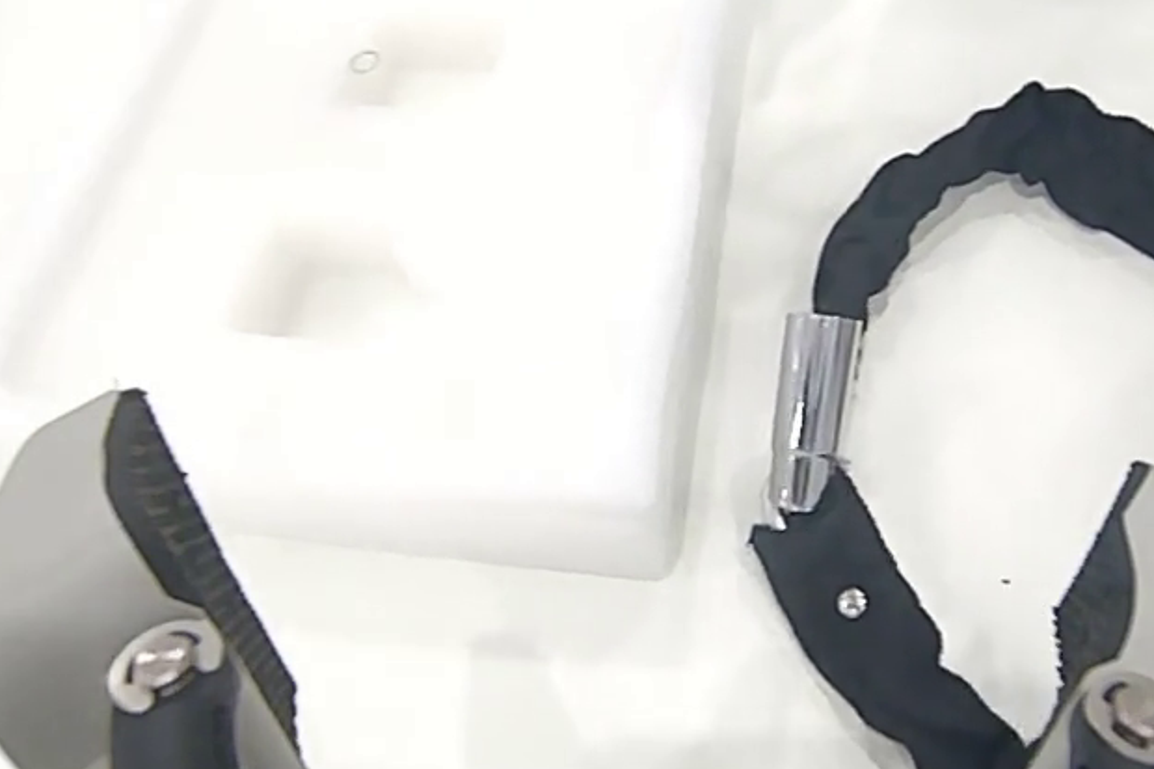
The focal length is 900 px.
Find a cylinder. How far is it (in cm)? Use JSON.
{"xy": [819, 401], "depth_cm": 22.4}
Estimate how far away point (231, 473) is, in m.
0.217
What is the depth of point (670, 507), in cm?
23.2
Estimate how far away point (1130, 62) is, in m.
0.319
